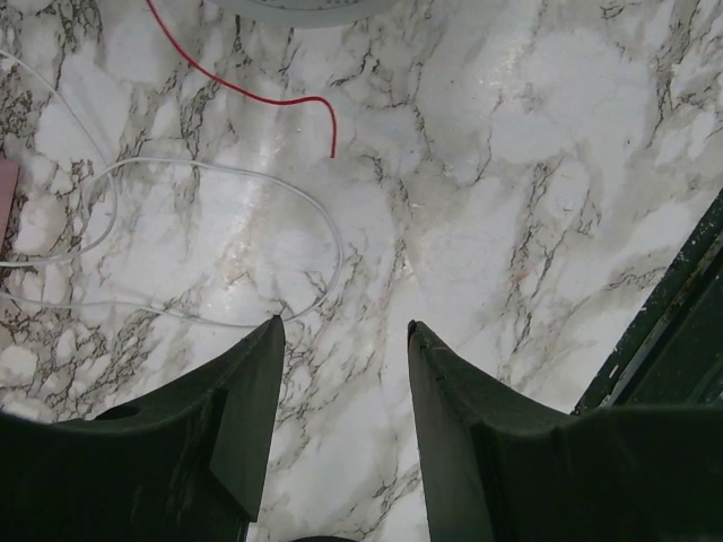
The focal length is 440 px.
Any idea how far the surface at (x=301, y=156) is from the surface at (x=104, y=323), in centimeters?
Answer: Looks like 15.9 centimeters.
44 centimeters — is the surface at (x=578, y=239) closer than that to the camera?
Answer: yes
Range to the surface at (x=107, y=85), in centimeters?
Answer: About 23.0 centimeters from the camera.
